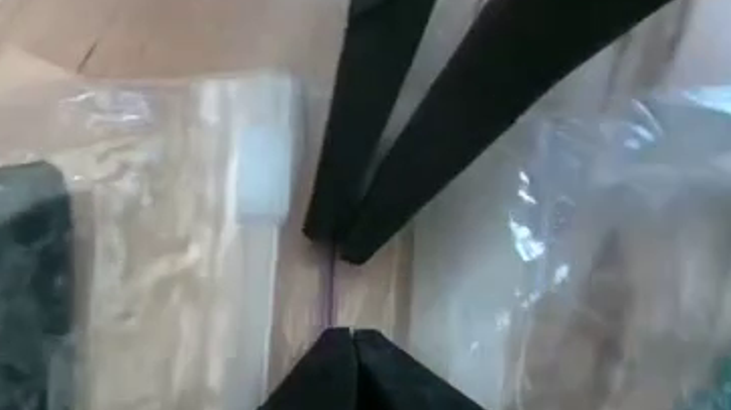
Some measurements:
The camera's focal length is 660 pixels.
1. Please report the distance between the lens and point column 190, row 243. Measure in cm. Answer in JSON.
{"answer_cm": 11.5}
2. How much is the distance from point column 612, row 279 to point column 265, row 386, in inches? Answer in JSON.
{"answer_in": 2.7}
